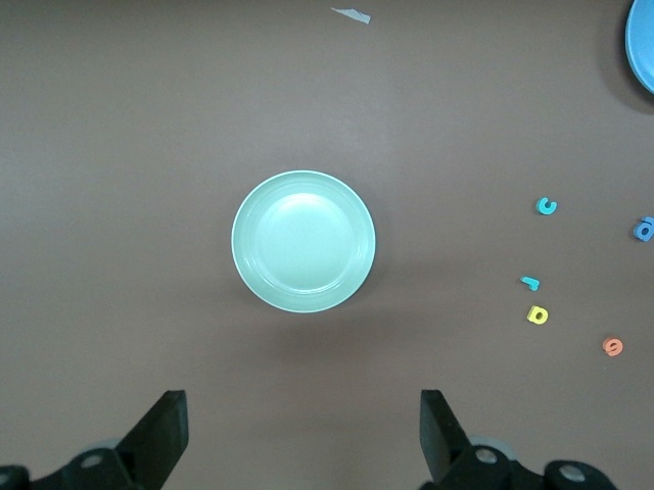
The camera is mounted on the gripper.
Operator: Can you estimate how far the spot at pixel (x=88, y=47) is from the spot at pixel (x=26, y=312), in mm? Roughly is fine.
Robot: They're about 393 millimeters apart.
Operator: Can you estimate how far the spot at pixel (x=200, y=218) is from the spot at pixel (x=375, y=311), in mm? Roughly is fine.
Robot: They're about 287 millimeters apart.
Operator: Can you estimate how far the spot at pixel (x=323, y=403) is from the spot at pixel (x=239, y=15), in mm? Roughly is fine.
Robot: They're about 567 millimeters apart.
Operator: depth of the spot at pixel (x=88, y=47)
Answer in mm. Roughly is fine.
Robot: 536 millimeters, roughly.
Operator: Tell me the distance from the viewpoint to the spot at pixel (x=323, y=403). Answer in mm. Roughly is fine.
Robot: 603 millimeters or so.
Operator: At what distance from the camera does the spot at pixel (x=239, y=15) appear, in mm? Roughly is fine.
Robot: Approximately 531 millimeters.
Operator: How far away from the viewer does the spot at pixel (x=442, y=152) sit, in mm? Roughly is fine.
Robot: The camera is 555 millimeters from the spot at pixel (x=442, y=152).
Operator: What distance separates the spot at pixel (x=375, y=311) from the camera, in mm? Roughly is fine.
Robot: It's 585 millimeters away.
